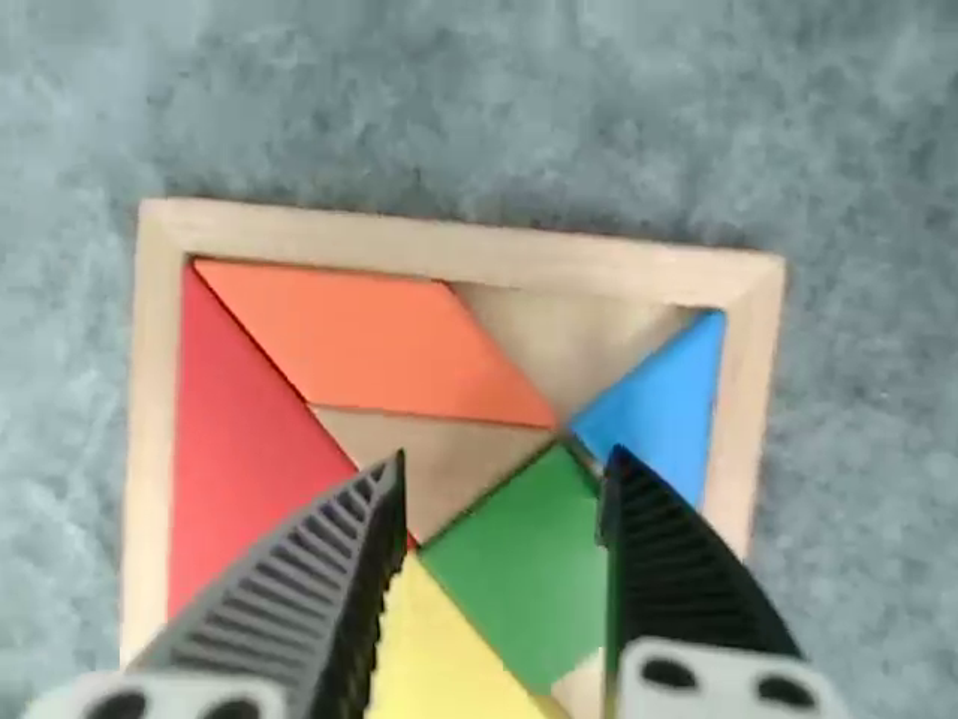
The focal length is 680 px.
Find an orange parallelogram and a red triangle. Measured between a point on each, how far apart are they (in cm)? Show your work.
Orange parallelogram: at (374, 337), depth ~ 14.0 cm
Red triangle: at (238, 435), depth ~ 14.7 cm
Gap in the image plane ~ 3.7 cm
Depth gap = 14.7 - 14.0 = 0.7 cm
Distance = sqrt(gap in the image plane**2 + depth gap**2) = sqrt(3.7**2 + 0.7**2) = 3.8 cm
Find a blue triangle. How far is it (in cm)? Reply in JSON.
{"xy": [659, 397], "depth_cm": 13.7}
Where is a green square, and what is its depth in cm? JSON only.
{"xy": [523, 562], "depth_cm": 14.4}
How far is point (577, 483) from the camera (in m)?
0.139
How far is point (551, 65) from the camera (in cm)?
13.1
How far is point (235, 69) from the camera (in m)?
0.135
